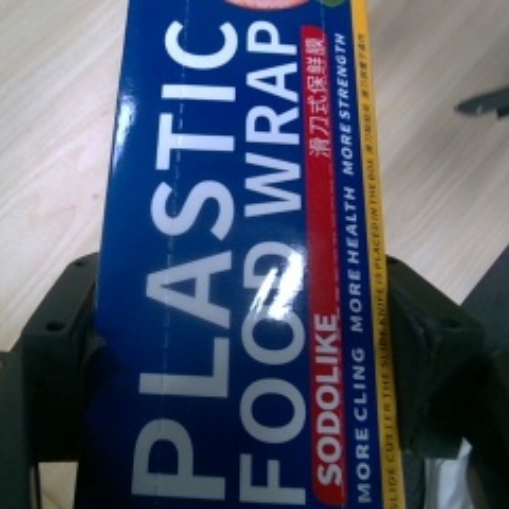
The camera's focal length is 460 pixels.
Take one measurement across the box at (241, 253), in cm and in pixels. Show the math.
Physical span ≈ 5.4 cm
Endpoints: (102, 253), (382, 253)
Apparent span = 382 - 102 = 280 px
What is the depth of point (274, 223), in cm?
8.9
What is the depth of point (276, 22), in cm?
10.7
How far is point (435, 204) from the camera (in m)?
0.32
